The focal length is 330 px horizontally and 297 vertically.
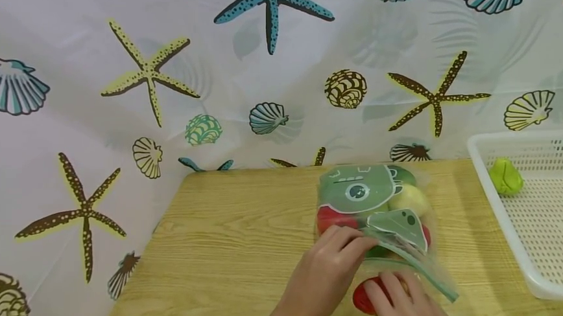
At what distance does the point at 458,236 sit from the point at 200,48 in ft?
1.980

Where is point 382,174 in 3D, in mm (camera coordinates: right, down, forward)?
(199, 35, 629)

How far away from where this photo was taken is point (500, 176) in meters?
0.581

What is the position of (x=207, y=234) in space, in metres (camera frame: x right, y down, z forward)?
(-0.149, 0.170, 0.697)

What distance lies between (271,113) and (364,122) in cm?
19.7

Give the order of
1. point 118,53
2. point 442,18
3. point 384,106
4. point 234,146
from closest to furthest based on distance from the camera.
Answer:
point 442,18 → point 118,53 → point 384,106 → point 234,146

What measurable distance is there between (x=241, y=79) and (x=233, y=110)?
95 mm

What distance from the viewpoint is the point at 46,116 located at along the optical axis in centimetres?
49.6

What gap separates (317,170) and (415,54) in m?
0.363

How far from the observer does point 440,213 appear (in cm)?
61.8

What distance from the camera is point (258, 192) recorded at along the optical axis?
2.512ft

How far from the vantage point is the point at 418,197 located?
1.927ft

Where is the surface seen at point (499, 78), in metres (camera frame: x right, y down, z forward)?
(0.403, -0.163, 0.556)

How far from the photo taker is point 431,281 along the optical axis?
423mm

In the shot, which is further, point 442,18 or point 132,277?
point 132,277

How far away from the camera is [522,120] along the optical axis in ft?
2.031

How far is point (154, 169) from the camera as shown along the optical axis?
741 millimetres

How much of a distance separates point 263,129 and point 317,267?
383 mm

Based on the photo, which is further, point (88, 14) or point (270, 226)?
point (270, 226)

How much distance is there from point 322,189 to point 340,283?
0.963ft

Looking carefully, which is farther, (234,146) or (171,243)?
(234,146)

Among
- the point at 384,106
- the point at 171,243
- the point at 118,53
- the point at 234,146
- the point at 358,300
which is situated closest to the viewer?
the point at 358,300

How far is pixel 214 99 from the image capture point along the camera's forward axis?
68.6 cm
